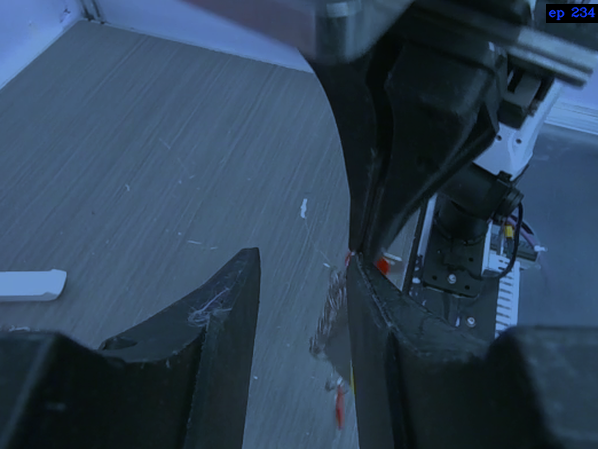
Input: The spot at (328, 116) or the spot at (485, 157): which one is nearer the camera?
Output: spot at (485, 157)
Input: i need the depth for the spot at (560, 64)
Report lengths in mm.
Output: 97
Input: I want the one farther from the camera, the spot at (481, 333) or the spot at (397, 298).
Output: spot at (481, 333)
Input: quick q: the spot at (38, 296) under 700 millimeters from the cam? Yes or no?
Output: yes
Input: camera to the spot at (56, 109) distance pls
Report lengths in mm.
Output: 707
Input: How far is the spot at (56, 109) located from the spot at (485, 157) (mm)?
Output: 638
